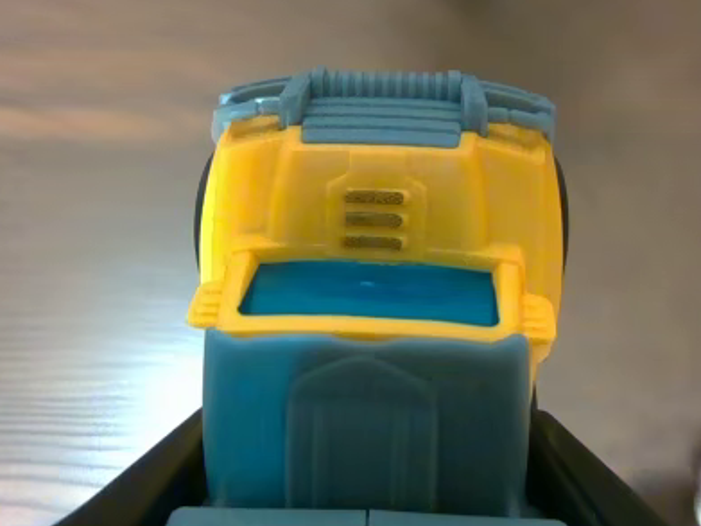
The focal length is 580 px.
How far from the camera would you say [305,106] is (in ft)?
0.274

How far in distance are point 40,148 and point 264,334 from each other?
0.837 ft

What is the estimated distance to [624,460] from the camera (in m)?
0.281

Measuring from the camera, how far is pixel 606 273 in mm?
267

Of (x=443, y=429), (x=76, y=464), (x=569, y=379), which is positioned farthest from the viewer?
(x=76, y=464)

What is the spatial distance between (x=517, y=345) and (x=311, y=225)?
0.100 feet

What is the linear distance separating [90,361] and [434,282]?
0.262 m

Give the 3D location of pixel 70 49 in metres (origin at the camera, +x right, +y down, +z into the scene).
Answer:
(-0.129, -0.098, 0.267)

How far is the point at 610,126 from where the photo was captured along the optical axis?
0.840 ft

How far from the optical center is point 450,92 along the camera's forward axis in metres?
0.084

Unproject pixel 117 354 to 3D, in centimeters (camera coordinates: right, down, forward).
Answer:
(-11.4, 4.5, 29.0)

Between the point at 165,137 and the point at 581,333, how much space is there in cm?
21.5

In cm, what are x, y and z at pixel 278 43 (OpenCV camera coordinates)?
(-3.2, -9.9, 26.0)

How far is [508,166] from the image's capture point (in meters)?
0.079

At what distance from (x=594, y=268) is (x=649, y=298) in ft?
0.099

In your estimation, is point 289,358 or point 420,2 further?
point 420,2

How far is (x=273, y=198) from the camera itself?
0.259ft

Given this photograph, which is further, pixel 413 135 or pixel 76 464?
pixel 76 464

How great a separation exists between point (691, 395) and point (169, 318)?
25.3 cm

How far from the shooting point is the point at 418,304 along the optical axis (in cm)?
7.2

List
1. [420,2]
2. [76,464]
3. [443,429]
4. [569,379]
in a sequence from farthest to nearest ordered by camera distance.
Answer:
[76,464] → [569,379] → [420,2] → [443,429]

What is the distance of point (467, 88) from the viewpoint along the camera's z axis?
0.082 meters

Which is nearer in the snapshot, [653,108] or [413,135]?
[413,135]
